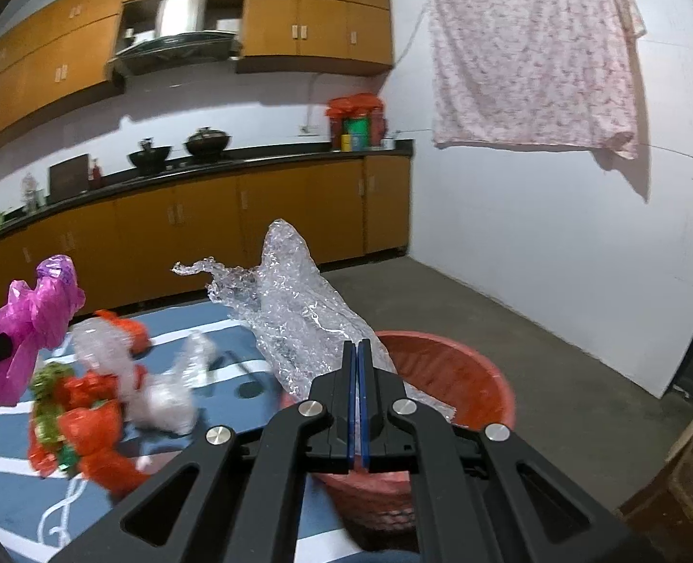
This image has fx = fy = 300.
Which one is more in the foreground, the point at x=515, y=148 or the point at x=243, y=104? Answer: the point at x=515, y=148
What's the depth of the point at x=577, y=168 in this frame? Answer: 88.0 centimetres
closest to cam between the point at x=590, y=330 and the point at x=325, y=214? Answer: the point at x=590, y=330
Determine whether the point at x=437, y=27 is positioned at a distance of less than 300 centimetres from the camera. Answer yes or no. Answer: yes
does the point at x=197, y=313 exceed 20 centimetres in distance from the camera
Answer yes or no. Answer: yes
